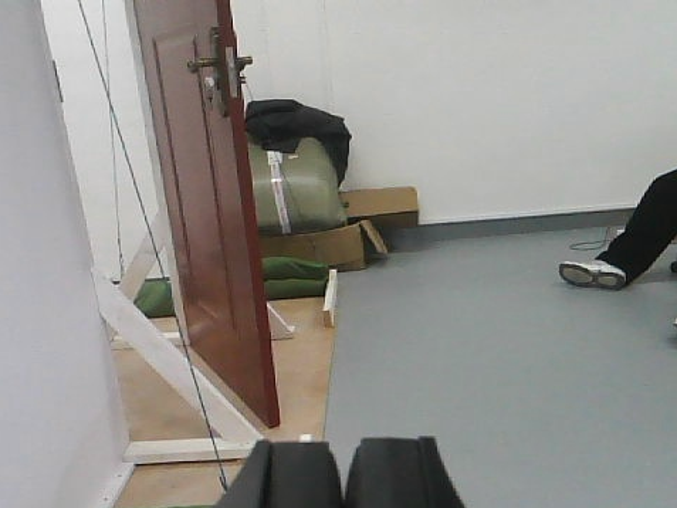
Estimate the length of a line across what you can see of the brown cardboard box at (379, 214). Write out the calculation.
Actual size ~ 22.2 cm
Edges: (378, 189), (380, 229)
Size in pixels = sqrt((380 - 378)**2 + (229 - 189)**2) = 40 px
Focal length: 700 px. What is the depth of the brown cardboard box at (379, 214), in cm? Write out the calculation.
Depth = focal length * actual size / size in pixels = 700 * 22.2 / 40 = 388.5 cm
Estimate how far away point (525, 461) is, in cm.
182.5
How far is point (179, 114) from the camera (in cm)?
229.3
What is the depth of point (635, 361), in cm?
236.3
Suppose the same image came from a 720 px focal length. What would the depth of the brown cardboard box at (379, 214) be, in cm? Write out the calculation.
Depth = focal length * actual size / size in pixels = 720 * 22.2 / 40 = 399.6 cm
